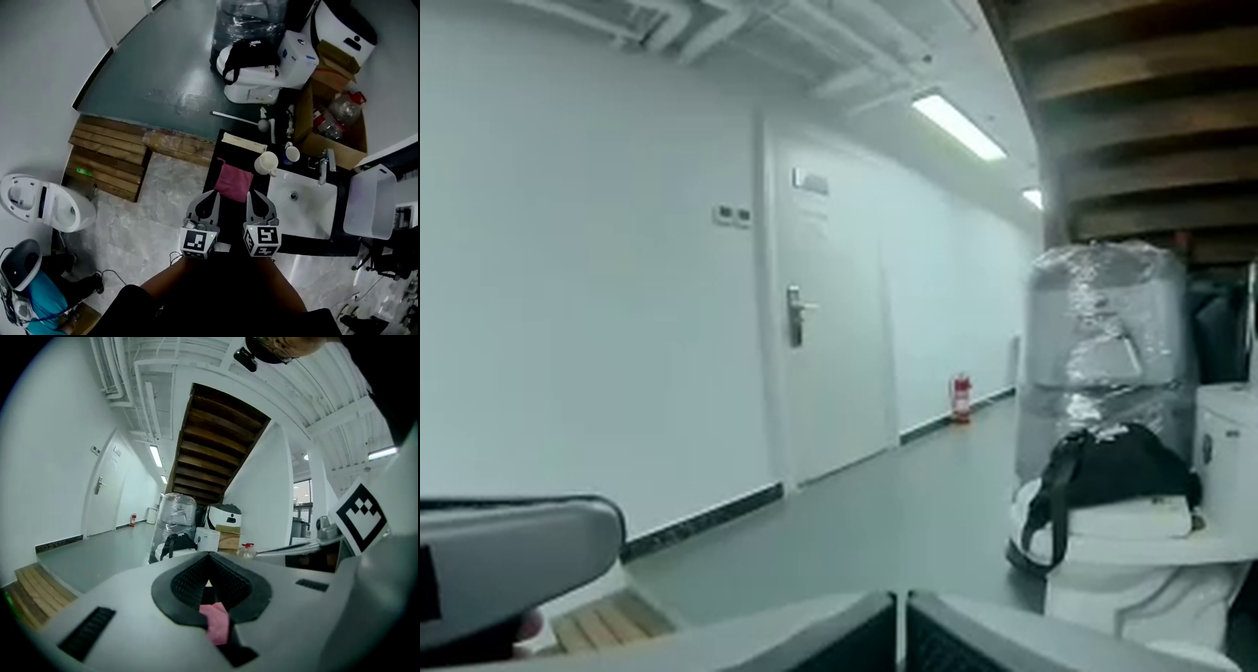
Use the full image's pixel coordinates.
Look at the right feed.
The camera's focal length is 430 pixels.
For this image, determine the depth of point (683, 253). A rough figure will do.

2.0 meters, roughly.

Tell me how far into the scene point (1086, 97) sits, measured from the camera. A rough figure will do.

Close to 1.5 meters.

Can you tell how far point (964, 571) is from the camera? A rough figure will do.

1.4 meters.

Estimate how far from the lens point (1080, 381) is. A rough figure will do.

Looks like 1.1 meters.

